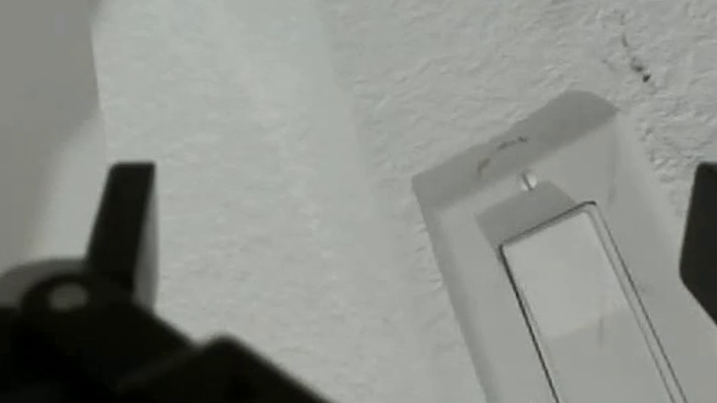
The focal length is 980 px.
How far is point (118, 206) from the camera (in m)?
0.139
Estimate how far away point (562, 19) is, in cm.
32.8
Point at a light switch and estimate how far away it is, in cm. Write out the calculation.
Location: (598, 347)
Edges: (539, 353), (640, 309)
Apparent size = √((640 − 539)² + (353 − 309)²) = 110 px
True size ≈ 3.2 cm
Depth = focal length × true size ÷ apparent size = 980 × 3.2 ÷ 110 = 28.5 cm
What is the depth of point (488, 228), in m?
0.318
